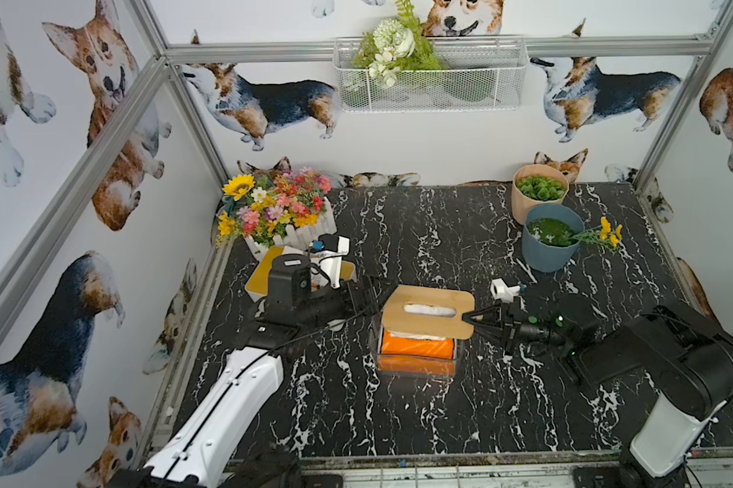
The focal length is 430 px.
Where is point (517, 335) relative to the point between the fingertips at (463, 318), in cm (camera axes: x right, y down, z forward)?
9.1, 2.0, -4.4
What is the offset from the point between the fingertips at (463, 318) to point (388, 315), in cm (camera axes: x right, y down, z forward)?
-14.0, -0.5, 0.0
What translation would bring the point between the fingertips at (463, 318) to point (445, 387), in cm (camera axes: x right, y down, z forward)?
-3.0, 15.5, 6.9
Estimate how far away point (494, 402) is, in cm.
85.9
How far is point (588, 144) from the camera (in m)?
1.171
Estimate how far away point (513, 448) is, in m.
0.808
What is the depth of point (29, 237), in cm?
60.2
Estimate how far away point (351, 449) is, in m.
0.807
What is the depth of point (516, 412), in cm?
84.6
